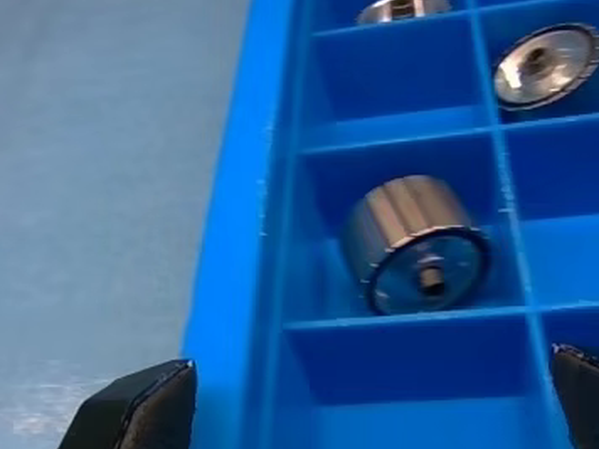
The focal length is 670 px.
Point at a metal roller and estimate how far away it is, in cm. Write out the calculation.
Position in the image: (416, 253)
Edges: (354, 276), (470, 219)
Size in pixels = √((470 - 354)² + (276 - 219)²) = 129 px
Physical size ≈ 3.1 cm
Depth = focal length × physical size / size in pixels = 670 × 3.1 / 129 = 16.1 cm
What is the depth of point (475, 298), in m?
0.17
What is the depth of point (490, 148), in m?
0.17
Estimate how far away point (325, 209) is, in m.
0.19
